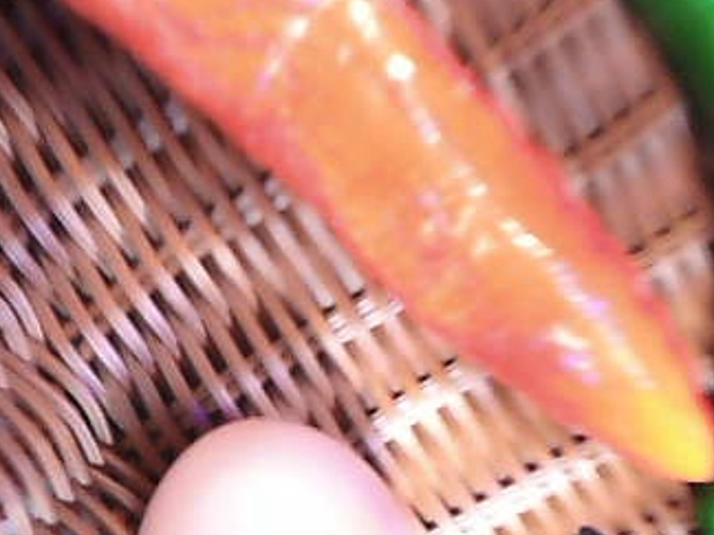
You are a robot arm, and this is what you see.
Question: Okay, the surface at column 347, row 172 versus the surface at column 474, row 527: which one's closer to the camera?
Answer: The surface at column 347, row 172

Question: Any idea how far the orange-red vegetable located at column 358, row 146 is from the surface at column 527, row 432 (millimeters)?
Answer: 66 millimeters

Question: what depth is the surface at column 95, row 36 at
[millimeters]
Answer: 164 millimeters

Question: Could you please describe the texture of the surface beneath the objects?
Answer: Woven, like wicker

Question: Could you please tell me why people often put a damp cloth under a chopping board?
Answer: A damp cloth helps stop the board from slipping while someone is cutting.

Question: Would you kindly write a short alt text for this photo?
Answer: A shiny, tapered orange-red item and a smooth, pale rounded object rest on a woven wicker surface.

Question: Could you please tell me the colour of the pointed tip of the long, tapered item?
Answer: Yellow

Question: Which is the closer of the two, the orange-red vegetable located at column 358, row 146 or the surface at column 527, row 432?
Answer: The orange-red vegetable located at column 358, row 146

